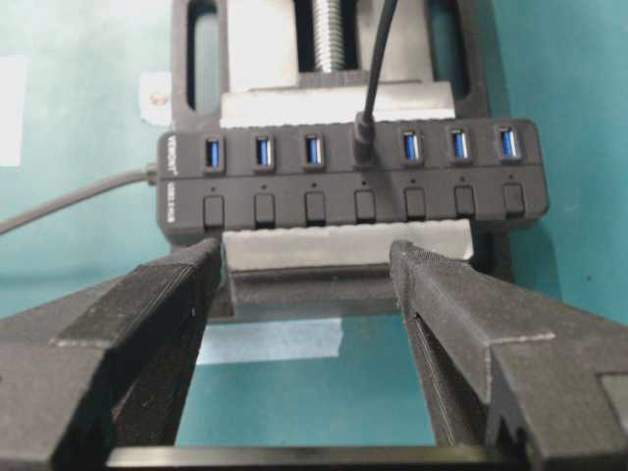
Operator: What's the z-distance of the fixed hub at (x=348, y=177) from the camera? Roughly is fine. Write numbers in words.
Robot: Twenty-seven centimetres
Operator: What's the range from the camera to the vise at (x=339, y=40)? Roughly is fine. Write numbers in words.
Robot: Thirty centimetres
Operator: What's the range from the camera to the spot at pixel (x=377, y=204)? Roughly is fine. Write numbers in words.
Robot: Twenty-six centimetres
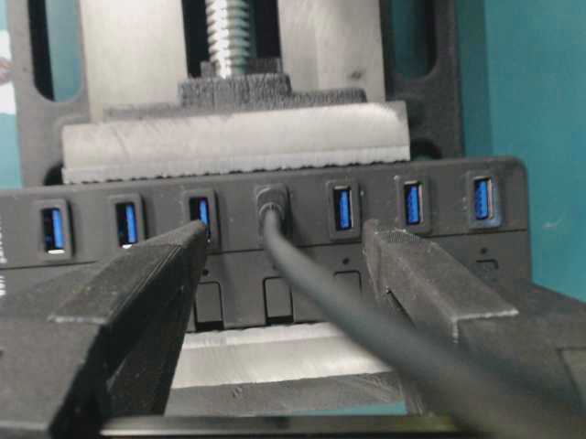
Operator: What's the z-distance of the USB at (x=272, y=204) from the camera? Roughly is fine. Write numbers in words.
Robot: Seventeen centimetres
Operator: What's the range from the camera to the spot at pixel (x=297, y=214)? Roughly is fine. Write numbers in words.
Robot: Seventeen centimetres
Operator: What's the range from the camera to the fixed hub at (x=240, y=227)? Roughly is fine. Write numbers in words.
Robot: Seventeen centimetres
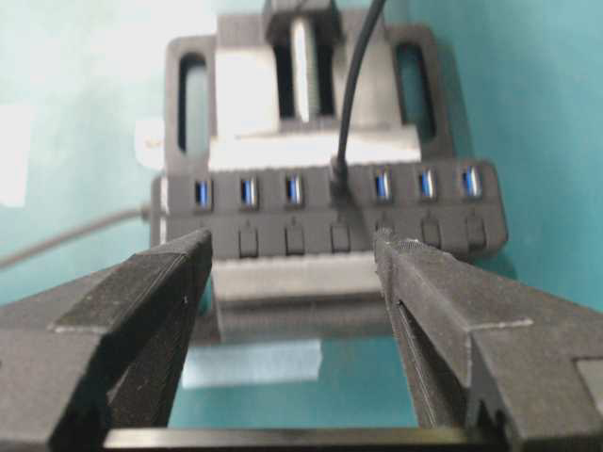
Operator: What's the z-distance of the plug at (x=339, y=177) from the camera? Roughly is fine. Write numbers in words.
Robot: Twenty-seven centimetres
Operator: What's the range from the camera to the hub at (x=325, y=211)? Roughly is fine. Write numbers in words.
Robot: Twenty-eight centimetres
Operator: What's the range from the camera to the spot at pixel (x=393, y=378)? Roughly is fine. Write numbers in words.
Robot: Thirty-one centimetres
